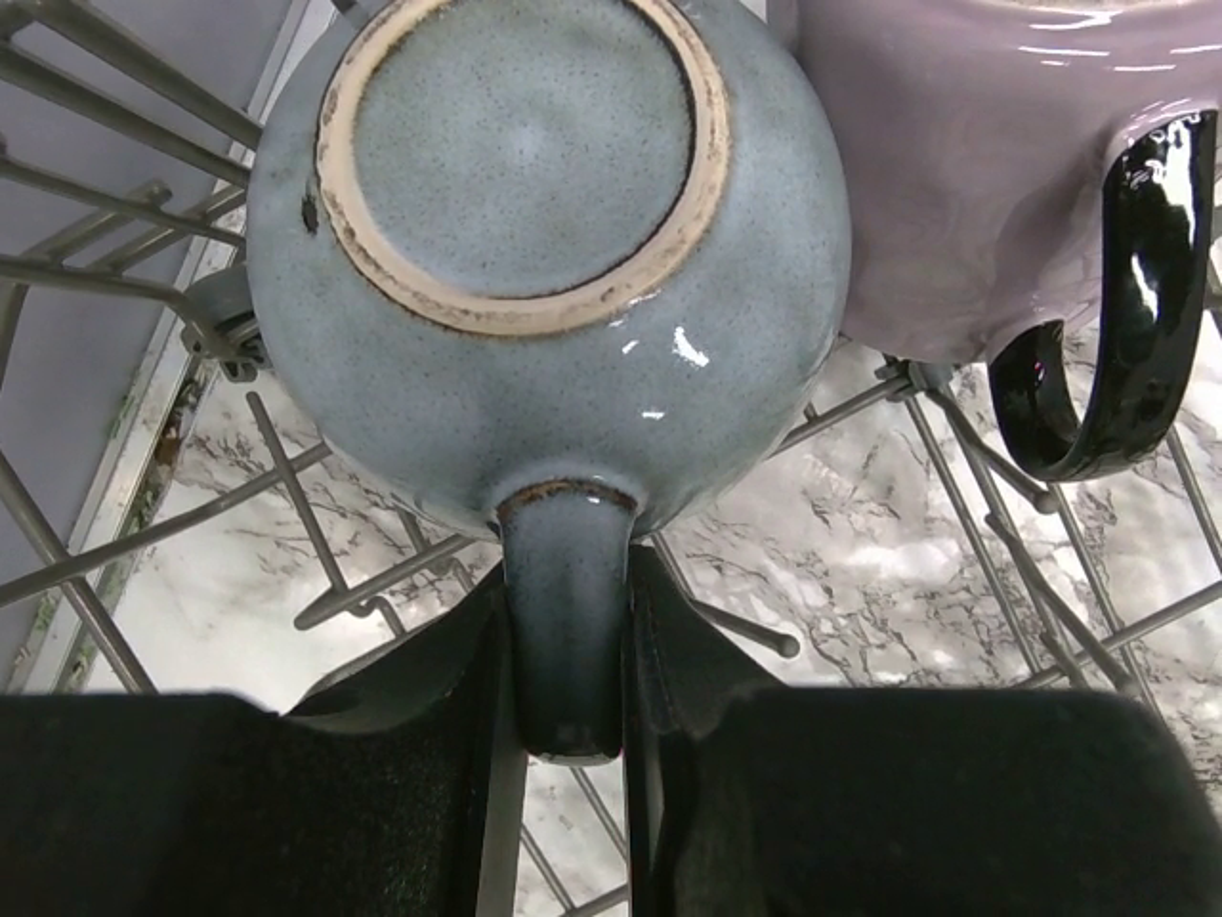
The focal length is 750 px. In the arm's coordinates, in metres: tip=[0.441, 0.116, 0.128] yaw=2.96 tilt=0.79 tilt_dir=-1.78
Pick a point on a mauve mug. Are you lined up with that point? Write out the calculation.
Mauve mug: at (1024, 142)
Going straight down, the gripper lands at: (581, 561)
Offset right in the image ≈ 0.060 m
Offset up in the image ≈ 0.067 m
Image right, in the arm's axes = (cos(yaw), sin(yaw)) = (cos(2.96), sin(2.96)) = (-0.984, 0.181)
Image up, in the arm's axes = (-sin(yaw), cos(yaw)) = (-0.181, -0.984)
Move = offset right × image right + offset up × image up = 0.060 × (-0.984, 0.181) + 0.067 × (-0.181, -0.984) = (-0.071, -0.055) m
New position = tip + move = (0.441, 0.116) + (-0.071, -0.055) = (0.370, 0.061) m
Length of the move = √((-0.071)² + (-0.055)²) = 0.090 m
Lined up (within 0.02 m)? 0.090 ≥ 0.02, so no
